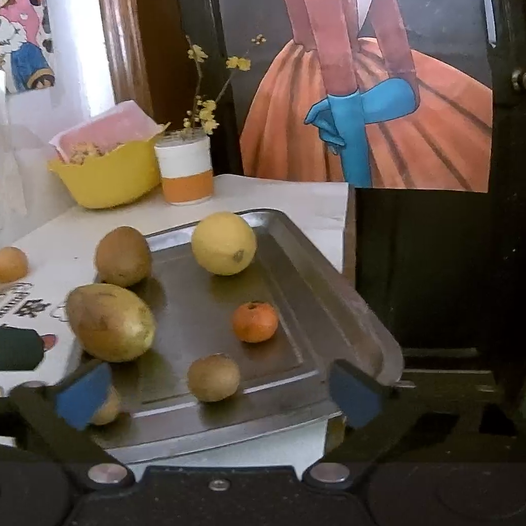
A helper must lay a rope straight from the camera to one object. Which requires the longest rope, the orange-and-white cup or the yellow fruit near 225,242?
Answer: The orange-and-white cup
If someone subtracted the length of the orange-and-white cup from the length of the small brown fruit near 213,377 and got a positive number, did they make an error?
Answer: Yes
Should the photographer's focus distance for the orange-and-white cup be set nearer or farther compared with that for the yellow fruit near 225,242?
Answer: Farther
